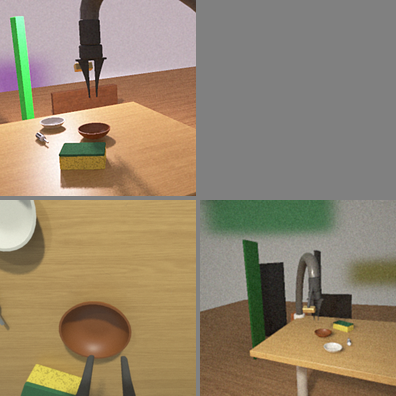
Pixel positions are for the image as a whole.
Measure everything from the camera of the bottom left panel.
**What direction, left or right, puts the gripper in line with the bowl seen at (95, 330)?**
The answer is left.

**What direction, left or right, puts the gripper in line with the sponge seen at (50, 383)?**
The answer is left.

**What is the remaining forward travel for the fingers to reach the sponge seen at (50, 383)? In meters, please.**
Estimated 0.087 meters.

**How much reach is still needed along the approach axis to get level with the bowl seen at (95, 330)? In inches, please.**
Approximately 4.1 inches.

